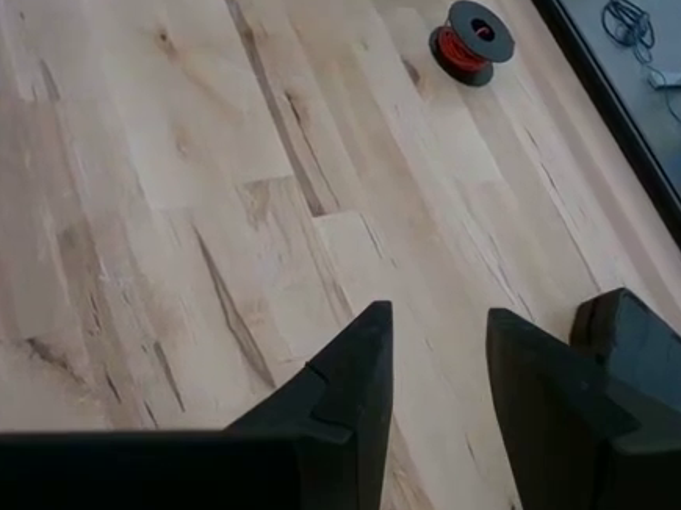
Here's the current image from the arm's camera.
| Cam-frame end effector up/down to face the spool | up |
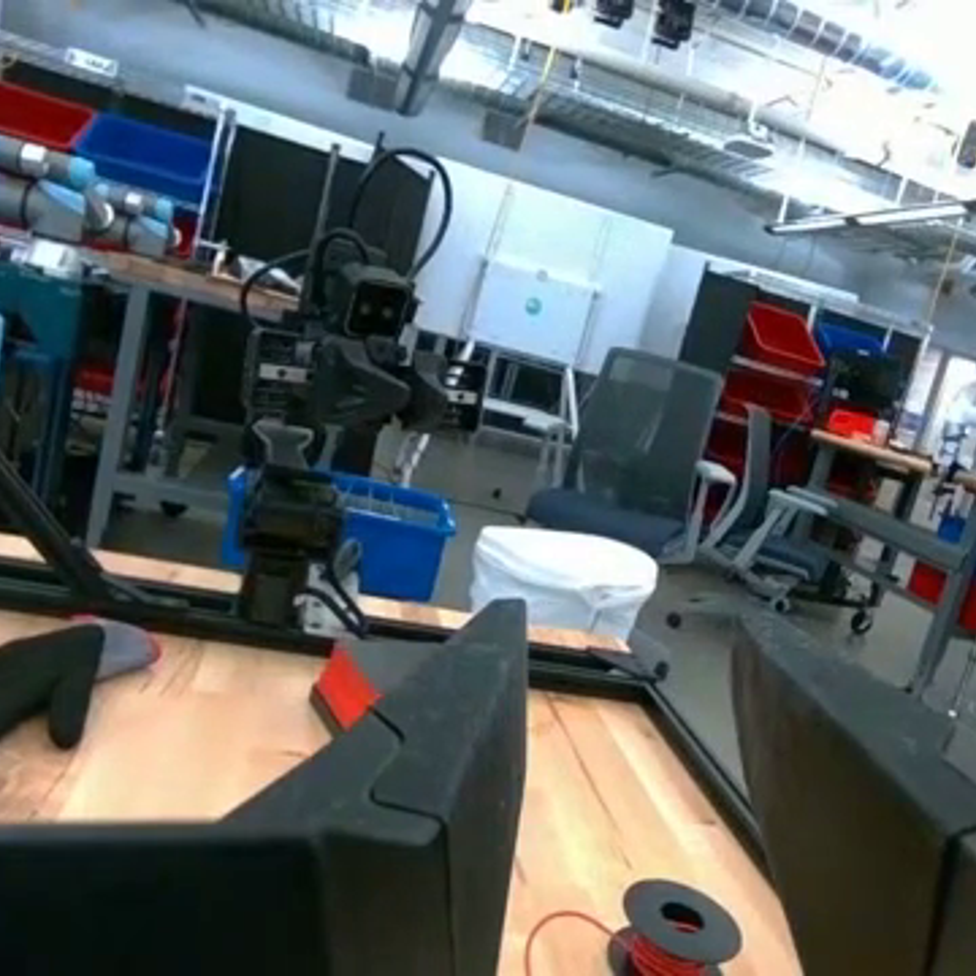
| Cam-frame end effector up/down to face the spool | down |
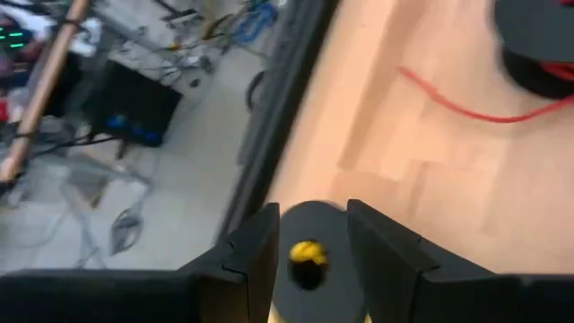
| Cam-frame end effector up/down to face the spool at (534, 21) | up |
